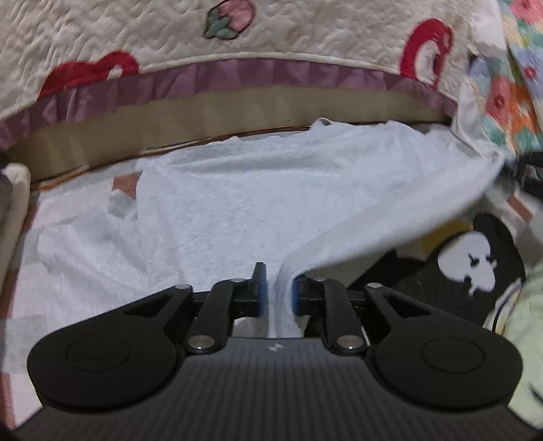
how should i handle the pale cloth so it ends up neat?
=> hold it gently by the edges and smooth out the wrinkles without yanking on it.
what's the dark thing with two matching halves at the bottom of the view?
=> a robot gripper
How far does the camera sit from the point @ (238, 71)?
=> 0.327 m
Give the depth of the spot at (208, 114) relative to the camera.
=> 0.359 m
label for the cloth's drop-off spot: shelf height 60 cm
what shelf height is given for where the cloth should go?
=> the shelf height given is 60 cm.
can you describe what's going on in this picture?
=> a black two-fingered gripper is holding part of a pale grey-white piece of cloth, which is stretched up toward the right. the rest of the cloth is spread out over a surface with patterned fabric under it. behind it there's a quilted white cover with red designs and a purple trim.
